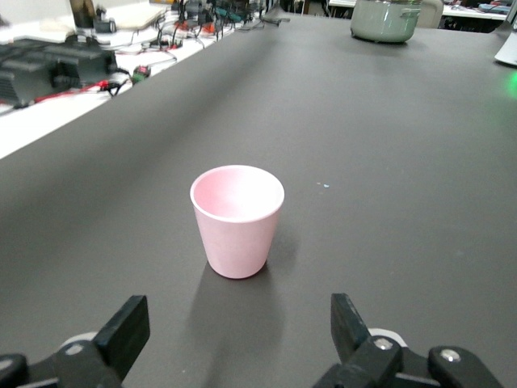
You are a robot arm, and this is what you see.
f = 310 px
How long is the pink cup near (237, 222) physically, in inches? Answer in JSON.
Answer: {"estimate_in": 3.9}
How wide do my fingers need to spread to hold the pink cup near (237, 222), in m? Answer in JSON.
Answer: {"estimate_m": 0.067}
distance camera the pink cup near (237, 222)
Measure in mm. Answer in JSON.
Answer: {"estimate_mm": 230}
